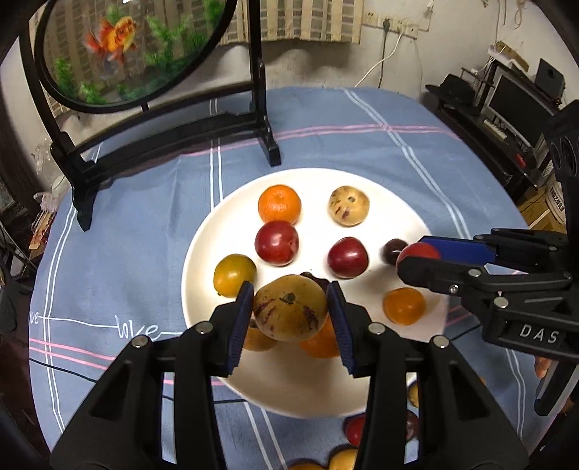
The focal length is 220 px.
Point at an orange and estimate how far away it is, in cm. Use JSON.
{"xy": [280, 203], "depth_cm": 21.9}
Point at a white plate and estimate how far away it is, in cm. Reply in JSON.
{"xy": [284, 380], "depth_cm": 15.3}
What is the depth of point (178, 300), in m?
0.200
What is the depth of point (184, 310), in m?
0.164
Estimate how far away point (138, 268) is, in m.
0.215
